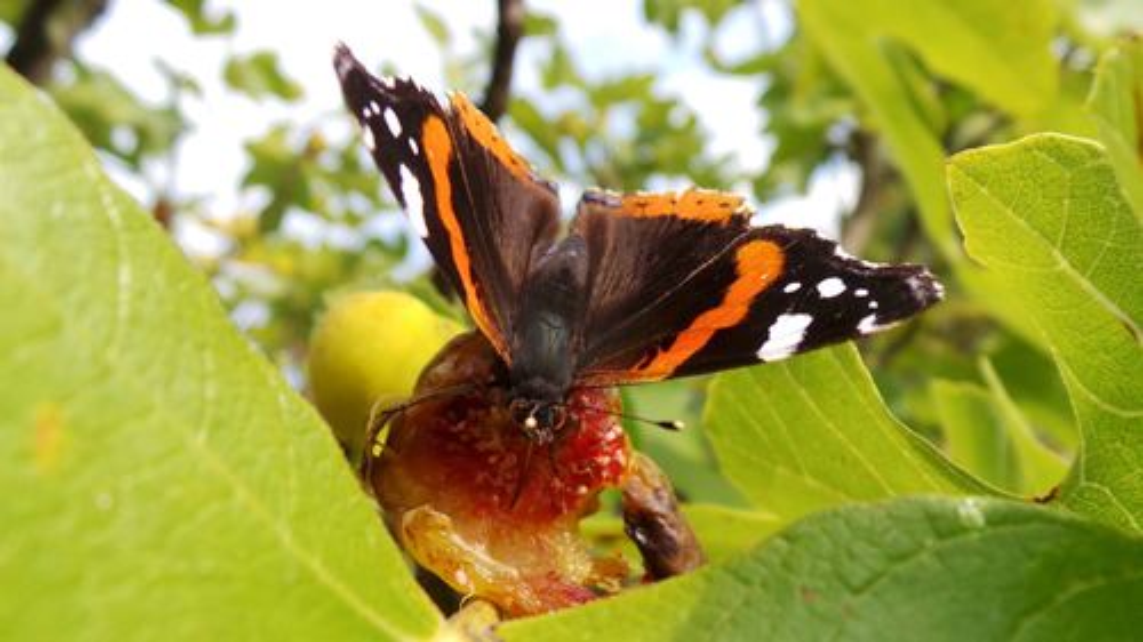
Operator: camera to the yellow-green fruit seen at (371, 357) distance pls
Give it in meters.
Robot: 0.234 meters
